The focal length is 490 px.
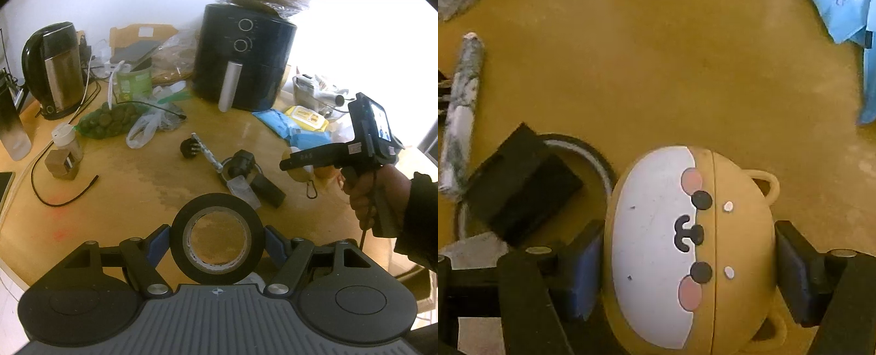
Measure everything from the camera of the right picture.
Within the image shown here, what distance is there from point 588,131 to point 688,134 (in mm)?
54

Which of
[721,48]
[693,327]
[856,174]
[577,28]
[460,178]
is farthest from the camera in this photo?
[577,28]

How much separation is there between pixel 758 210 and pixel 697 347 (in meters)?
0.039

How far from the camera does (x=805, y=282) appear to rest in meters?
0.097

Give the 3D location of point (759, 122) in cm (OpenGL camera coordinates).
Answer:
(5.1, 2.7, -24.0)

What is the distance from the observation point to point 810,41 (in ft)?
0.838

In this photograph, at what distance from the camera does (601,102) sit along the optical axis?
0.265m

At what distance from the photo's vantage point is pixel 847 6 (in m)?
0.238

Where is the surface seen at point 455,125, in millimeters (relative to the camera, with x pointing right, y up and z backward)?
(-111, 26, -252)

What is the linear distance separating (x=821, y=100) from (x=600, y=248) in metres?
0.160

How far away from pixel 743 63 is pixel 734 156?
2.23 inches

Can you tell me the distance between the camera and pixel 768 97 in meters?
0.245

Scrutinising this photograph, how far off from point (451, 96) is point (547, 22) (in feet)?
0.270

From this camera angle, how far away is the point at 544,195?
21.4 cm

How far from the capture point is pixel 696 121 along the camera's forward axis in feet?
0.812

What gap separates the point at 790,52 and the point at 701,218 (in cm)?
16.9

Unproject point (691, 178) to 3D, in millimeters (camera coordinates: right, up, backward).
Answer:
(9, 0, -127)

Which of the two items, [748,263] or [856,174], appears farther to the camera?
[856,174]

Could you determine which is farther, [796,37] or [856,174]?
[796,37]

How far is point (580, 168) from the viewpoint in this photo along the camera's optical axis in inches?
9.60

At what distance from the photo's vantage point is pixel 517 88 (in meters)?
0.283

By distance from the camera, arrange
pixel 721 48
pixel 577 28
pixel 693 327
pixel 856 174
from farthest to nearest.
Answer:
1. pixel 577 28
2. pixel 721 48
3. pixel 856 174
4. pixel 693 327

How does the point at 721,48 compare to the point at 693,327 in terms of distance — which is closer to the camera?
the point at 693,327
